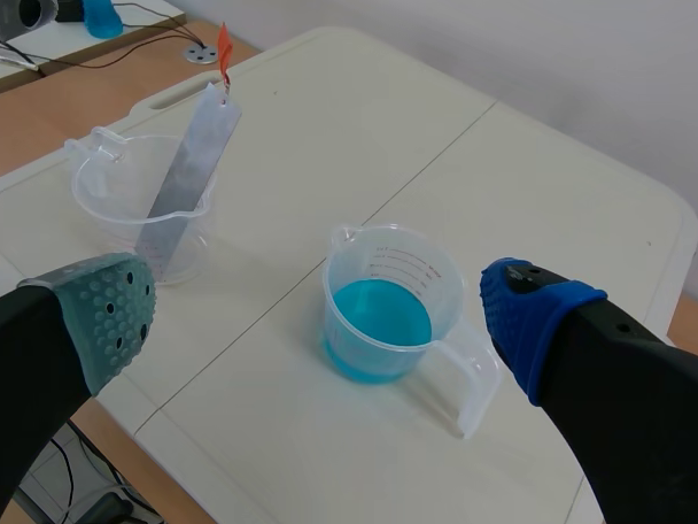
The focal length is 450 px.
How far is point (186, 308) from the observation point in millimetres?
351

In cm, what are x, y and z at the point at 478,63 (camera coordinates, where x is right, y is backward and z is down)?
(20.5, -70.5, -31.5)

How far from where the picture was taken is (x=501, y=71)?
69.0 cm

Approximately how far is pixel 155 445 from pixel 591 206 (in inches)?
18.24

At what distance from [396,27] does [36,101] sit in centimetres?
64.5

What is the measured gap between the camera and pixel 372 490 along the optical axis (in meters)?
0.288

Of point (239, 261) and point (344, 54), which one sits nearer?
point (239, 261)

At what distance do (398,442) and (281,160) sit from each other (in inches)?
11.59

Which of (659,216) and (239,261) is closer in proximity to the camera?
(239,261)

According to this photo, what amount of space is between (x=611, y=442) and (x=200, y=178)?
1.012 ft

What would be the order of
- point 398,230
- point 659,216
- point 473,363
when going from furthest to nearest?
point 659,216, point 398,230, point 473,363

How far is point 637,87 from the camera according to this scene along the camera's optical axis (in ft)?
1.929

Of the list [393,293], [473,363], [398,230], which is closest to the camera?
[473,363]

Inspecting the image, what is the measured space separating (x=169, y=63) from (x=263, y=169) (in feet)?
2.023

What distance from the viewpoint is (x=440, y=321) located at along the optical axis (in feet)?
1.032

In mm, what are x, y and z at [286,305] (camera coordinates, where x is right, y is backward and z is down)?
(-50, -362, 34)

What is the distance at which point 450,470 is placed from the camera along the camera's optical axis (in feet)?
0.986

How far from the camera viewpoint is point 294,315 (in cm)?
35.7

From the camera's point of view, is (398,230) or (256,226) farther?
(256,226)

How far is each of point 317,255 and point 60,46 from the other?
0.833 meters

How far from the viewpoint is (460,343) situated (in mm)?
277

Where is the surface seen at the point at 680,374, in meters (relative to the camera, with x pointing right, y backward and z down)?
(0.047, -0.062, 0.016)

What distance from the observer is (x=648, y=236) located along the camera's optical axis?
456 mm
